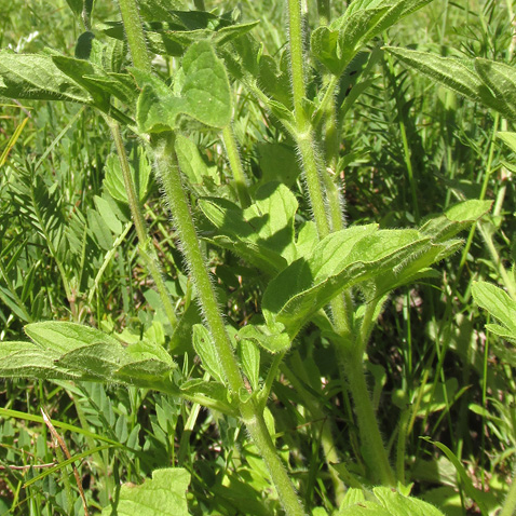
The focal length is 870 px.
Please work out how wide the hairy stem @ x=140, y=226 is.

0.4 centimetres

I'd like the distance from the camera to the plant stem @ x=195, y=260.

25.0 centimetres

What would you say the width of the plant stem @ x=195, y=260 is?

0.5 centimetres

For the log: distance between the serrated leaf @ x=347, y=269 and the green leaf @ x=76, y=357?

7.5 centimetres

